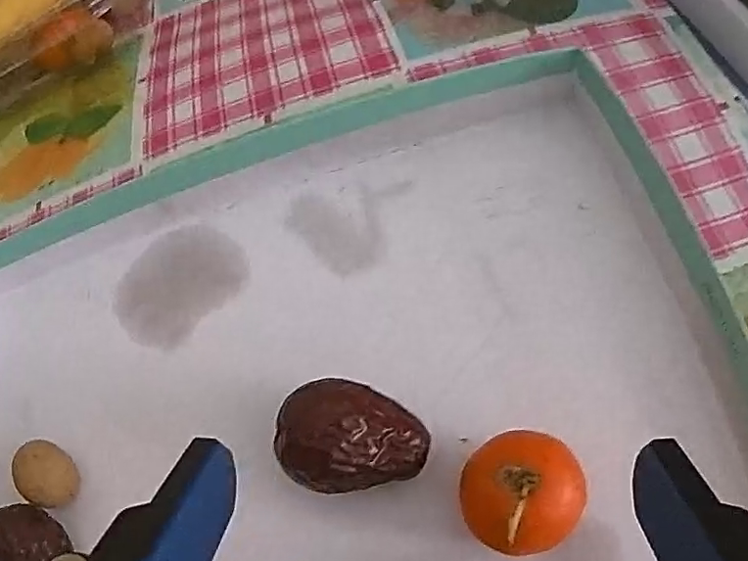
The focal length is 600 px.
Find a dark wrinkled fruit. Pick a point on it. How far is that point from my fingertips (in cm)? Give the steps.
Where the fingertips would meet: pixel (435, 453), depth ≈ 12.9 cm
Dark wrinkled fruit: pixel (350, 435), depth ≈ 16.4 cm
Ahead = object depth - fingertip depth = 16.4 - 12.9 = 3.5 cm
Right of the fingertips ≈ -2.3 cm
Down from the fingertips ≈ 0.5 cm
Distance = √(ahead² + right² + down²) = √(3.5² + (-2.3)² + 0.5²) = 4.2 cm
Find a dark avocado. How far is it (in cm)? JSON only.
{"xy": [24, 545], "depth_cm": 15.6}
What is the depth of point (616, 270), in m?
0.207
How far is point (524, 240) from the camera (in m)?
0.215
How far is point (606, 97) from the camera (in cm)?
20.8
